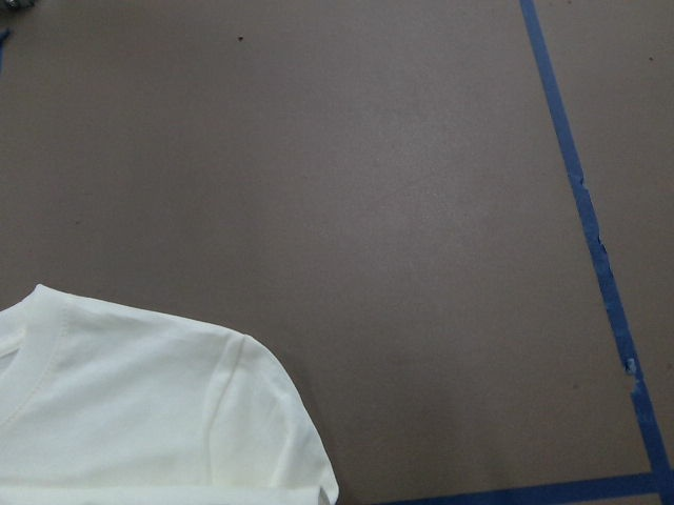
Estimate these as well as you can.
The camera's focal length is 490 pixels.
Need depth of the spot at (34, 105) from the camera. -> about 35 cm
Which has the larger distance to the camera, the spot at (117, 362) or the spot at (487, 54)? -> the spot at (487, 54)
What is the depth value of the spot at (401, 442)? -> about 27 cm
Estimate the distance from the camera to the spot at (553, 27). -> about 36 cm
What's the camera's distance to the spot at (106, 138)? -> about 34 cm
Depth reading at the spot at (265, 149)? -> about 33 cm
